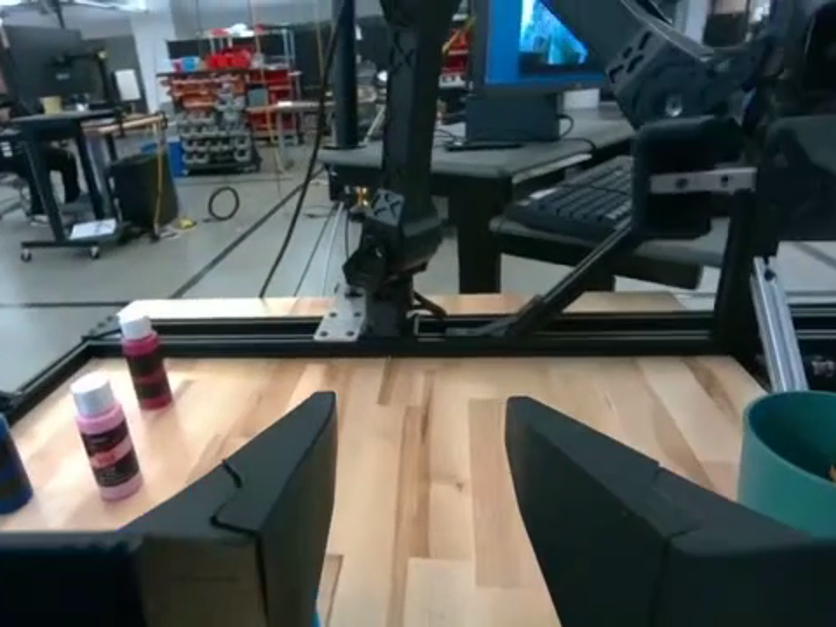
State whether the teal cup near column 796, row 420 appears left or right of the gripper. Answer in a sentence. Compared with the jaws, the teal cup near column 796, row 420 is off to the right.
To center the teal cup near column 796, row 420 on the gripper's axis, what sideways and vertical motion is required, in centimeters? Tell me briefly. Go 22.4 cm right and 10.2 cm down.
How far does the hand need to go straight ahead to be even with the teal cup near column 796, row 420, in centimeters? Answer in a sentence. The approach depth from the fingertips to the teal cup near column 796, row 420 is about 17.4 cm.
